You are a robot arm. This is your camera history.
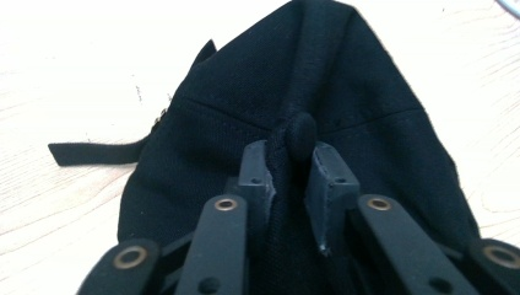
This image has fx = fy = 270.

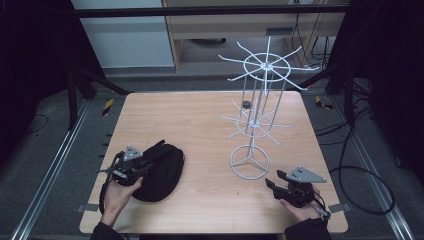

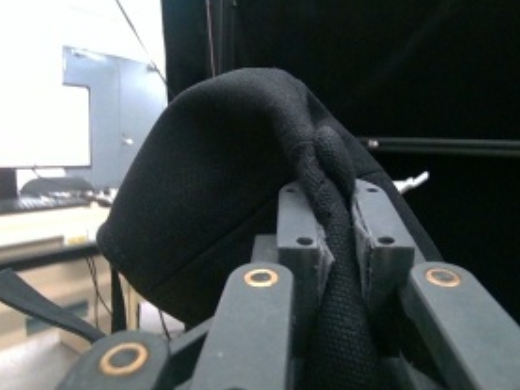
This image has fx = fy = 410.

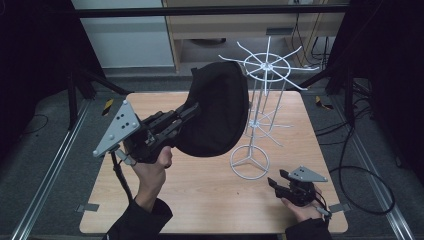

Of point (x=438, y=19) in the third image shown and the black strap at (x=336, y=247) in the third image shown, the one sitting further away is point (x=438, y=19) in the third image shown.
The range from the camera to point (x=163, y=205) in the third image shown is 0.163 m.
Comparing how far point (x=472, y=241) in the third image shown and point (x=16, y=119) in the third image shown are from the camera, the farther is point (x=16, y=119) in the third image shown.
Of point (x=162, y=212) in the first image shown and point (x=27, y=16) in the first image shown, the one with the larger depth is point (x=27, y=16) in the first image shown.
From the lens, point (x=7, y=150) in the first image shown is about 0.184 m away.
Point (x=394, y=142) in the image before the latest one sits 1.245 m from the camera.
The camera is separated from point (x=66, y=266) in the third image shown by 1.492 m.
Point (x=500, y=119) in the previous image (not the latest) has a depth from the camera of 1.067 m.
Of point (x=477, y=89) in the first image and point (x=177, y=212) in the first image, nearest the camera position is point (x=177, y=212) in the first image.
